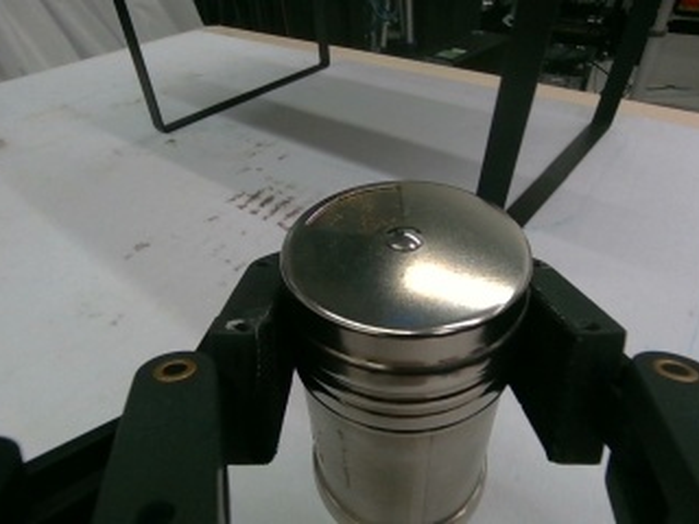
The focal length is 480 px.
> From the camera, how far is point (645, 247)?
Roughly 0.250 m.
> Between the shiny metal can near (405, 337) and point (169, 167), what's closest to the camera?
The nearer one is the shiny metal can near (405, 337).
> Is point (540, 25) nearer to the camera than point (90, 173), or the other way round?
Point (540, 25) is closest.
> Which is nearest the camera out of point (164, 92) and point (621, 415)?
I'd say point (621, 415).
